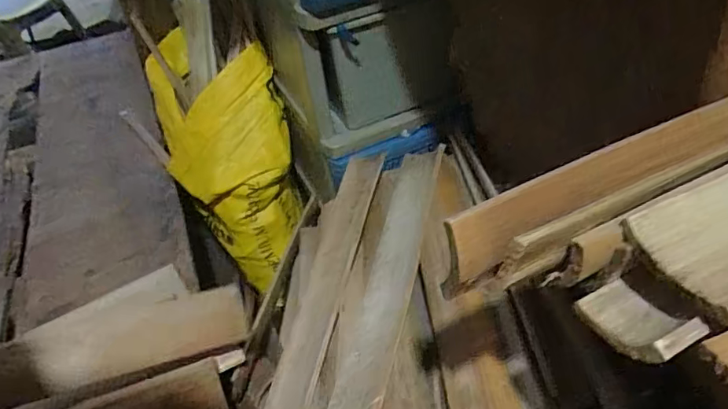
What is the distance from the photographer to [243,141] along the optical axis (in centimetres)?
88.1

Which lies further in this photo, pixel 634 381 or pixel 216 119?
pixel 216 119

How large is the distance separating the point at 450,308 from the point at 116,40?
1.300 m

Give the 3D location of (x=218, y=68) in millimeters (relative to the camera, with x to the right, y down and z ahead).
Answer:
(-265, -250, 934)

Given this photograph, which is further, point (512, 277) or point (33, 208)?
point (33, 208)

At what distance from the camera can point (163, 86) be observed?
3.286 ft

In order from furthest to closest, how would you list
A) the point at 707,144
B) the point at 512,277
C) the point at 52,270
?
the point at 52,270 → the point at 707,144 → the point at 512,277

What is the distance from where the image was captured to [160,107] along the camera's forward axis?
1.021 meters

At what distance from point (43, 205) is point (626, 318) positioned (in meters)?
1.028

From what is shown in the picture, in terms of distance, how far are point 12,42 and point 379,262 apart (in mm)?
1643

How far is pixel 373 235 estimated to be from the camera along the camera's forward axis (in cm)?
70.0

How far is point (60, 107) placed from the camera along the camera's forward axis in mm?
1254

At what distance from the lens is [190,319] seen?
2.037ft

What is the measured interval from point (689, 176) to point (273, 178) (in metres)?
0.702

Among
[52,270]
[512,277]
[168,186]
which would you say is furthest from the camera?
[168,186]

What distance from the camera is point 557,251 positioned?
0.277m

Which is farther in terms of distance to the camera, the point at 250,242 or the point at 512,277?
the point at 250,242

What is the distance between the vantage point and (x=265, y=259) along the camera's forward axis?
953 millimetres

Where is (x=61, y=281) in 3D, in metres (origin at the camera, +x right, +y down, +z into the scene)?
(-0.470, 0.118, 0.832)

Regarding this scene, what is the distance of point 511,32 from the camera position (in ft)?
2.308

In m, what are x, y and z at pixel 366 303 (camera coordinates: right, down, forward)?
(0.004, 0.124, 0.651)

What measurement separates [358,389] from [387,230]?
0.209 m

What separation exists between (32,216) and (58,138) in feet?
0.840
